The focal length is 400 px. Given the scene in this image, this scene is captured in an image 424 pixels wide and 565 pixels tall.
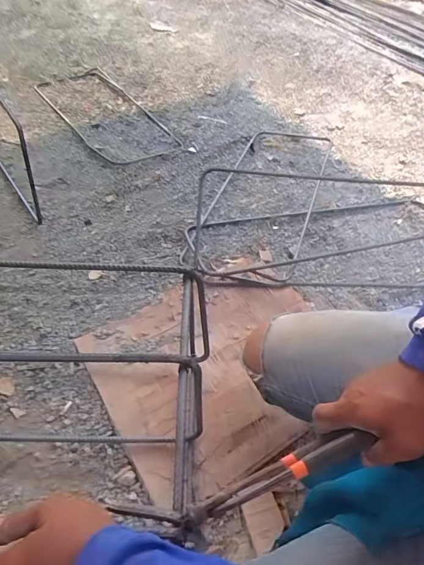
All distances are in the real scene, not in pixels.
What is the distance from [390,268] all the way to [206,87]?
1061 mm

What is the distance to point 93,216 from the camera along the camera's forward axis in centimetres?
104.0

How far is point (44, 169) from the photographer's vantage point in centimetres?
113.7

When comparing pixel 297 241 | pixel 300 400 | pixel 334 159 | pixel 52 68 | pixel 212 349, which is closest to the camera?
pixel 300 400

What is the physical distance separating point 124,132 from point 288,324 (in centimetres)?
97.7

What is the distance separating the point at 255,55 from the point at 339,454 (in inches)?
78.91

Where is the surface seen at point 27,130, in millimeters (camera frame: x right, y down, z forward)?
(-576, -475, 1244)

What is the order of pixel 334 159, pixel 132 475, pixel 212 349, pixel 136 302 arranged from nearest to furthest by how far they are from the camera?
pixel 132 475 < pixel 212 349 < pixel 136 302 < pixel 334 159

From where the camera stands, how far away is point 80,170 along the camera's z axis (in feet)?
3.809

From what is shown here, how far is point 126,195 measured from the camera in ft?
3.636

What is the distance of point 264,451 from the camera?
2.203 ft

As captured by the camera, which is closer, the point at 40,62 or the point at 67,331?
the point at 67,331

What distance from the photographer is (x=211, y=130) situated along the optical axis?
137.9cm

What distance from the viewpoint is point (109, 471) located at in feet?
2.119

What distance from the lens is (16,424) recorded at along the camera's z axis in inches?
27.14

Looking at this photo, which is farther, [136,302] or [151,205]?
[151,205]

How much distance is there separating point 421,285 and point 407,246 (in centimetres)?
14.4

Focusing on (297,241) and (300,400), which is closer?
(300,400)

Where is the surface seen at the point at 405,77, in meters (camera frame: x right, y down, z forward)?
(0.927, -0.980, 1.908)

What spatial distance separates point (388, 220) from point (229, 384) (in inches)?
28.27

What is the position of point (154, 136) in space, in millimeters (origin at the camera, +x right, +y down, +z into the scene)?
(-189, -478, 1304)

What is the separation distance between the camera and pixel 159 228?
3.377ft

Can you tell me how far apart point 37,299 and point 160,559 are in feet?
2.248
